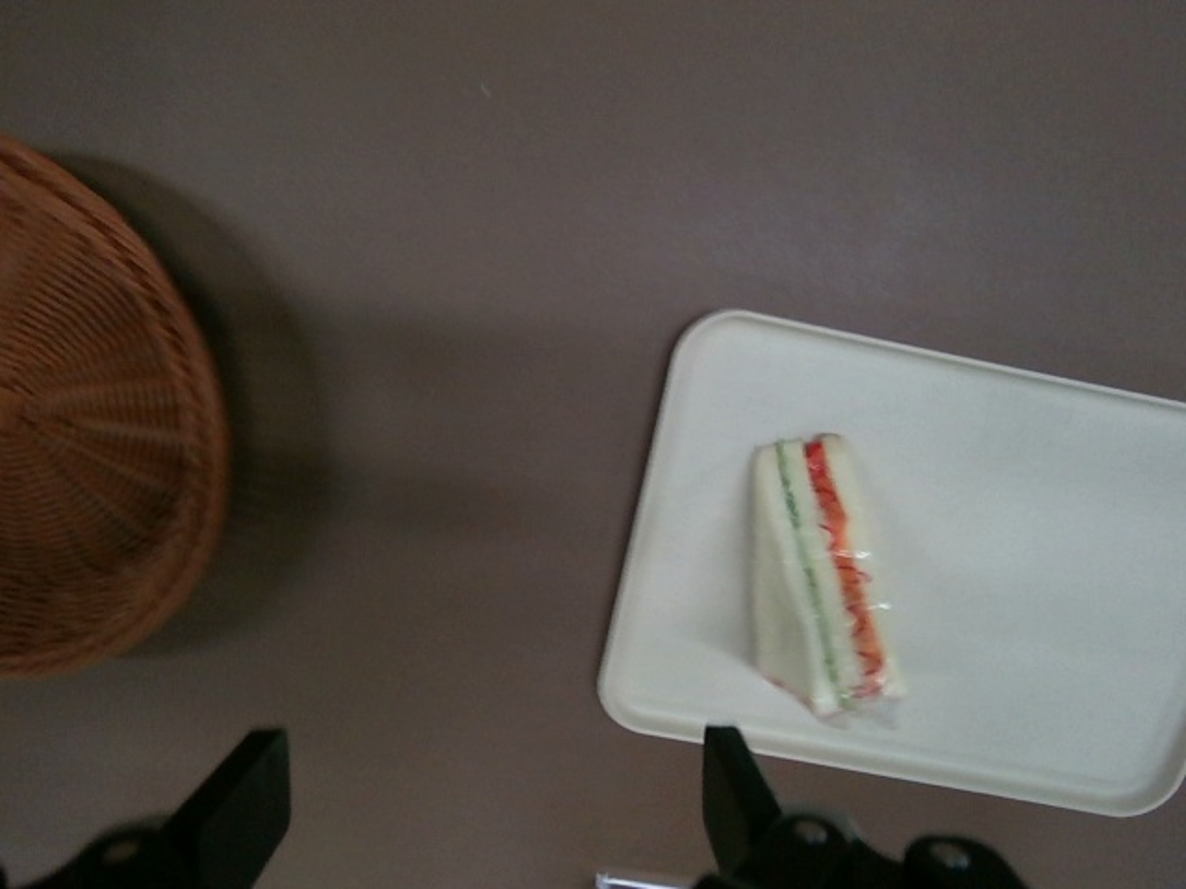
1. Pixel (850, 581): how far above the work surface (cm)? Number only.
6.0
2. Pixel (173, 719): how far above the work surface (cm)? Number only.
0.0
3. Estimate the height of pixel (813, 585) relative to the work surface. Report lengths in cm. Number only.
5.7
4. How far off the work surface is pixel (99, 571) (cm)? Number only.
2.0
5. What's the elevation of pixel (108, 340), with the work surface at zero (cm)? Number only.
1.6
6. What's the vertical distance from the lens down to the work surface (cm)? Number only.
40.5
